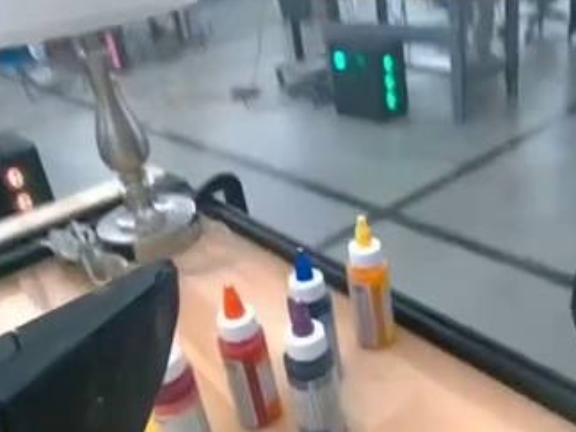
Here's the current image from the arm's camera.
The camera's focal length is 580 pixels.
Jaw opening for the small bottle at pixel column 244, row 351? 1.2 inches
Q: distance between the small bottle at pixel column 244, row 351 and the white cap at pixel column 308, row 347? 2.2 inches
